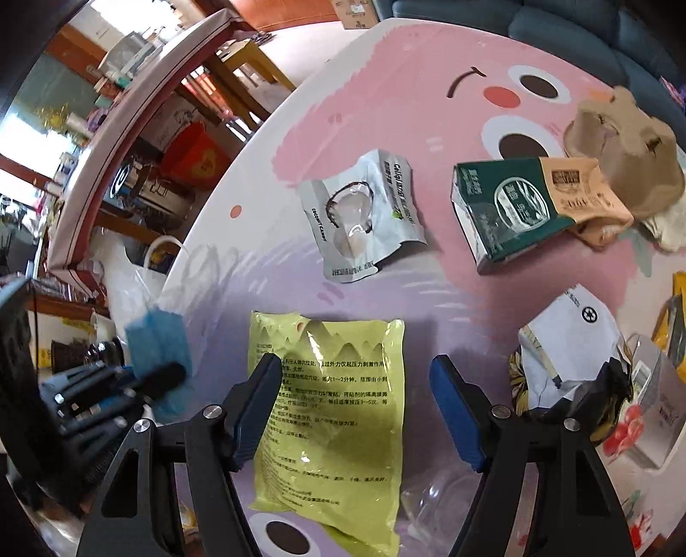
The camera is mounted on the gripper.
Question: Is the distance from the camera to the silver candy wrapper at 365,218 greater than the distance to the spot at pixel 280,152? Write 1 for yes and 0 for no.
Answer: 0

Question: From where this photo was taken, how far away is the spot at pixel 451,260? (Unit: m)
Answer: 0.122 m

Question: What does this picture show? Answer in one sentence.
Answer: A black robotic gripper is positioned over a table with a pink and purple cartoon-patterned surface, on which lie a yellow-green packet, a silver wrapper, a green and brown box and other packaging, with a cluttered room behind.

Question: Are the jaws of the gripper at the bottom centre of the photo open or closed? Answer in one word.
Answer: Open

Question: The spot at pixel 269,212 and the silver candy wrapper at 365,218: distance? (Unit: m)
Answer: 0.063 m

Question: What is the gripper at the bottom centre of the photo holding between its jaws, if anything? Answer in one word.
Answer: Nothing

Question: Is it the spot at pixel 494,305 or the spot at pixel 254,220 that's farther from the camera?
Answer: the spot at pixel 254,220

